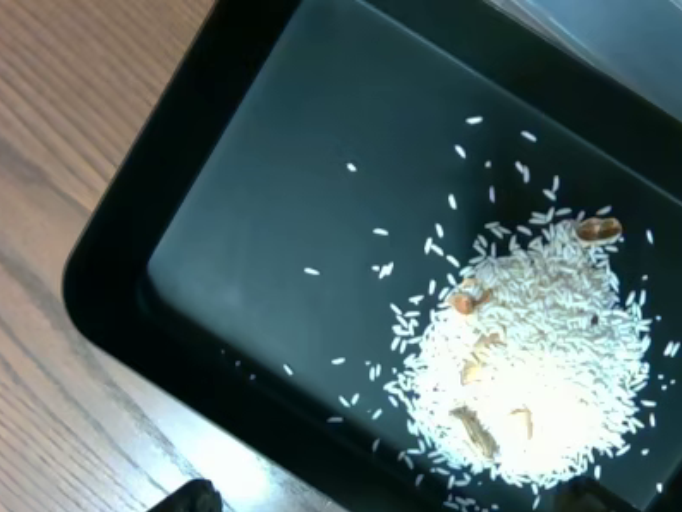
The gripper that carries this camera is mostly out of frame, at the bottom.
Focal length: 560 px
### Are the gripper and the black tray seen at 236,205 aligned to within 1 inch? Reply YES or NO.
NO.

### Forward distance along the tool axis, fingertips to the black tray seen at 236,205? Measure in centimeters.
17 centimeters.

